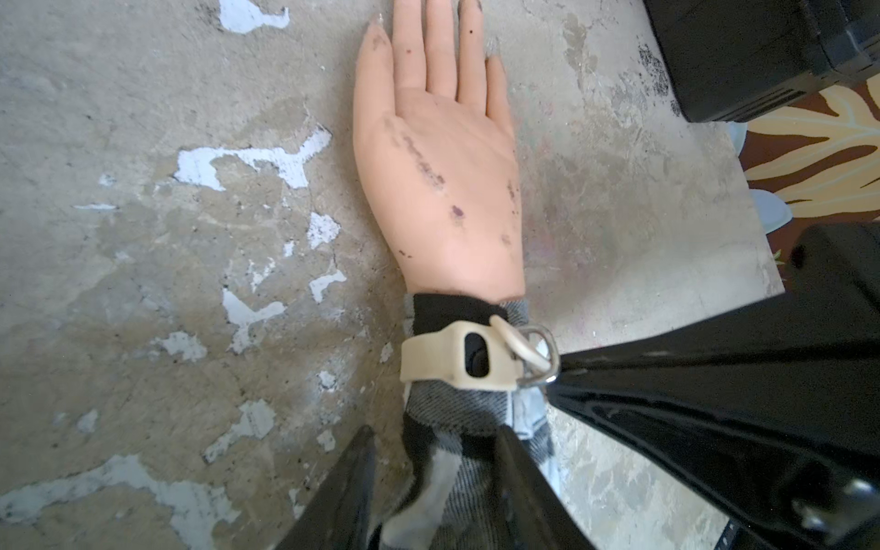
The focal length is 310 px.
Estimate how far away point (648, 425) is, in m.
0.104
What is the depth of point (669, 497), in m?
0.219
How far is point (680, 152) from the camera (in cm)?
32.7
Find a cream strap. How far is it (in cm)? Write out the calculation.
Position in the image: (432, 354)
Opposite edges: (401, 349), (559, 355)
Span in the image = √((559 − 401)² + (355 − 349)²) = 158 px
Physical span ≈ 5.6 cm
Depth = focal length × physical span / span in the image = 310 × 5.6 / 158 = 11.0 cm
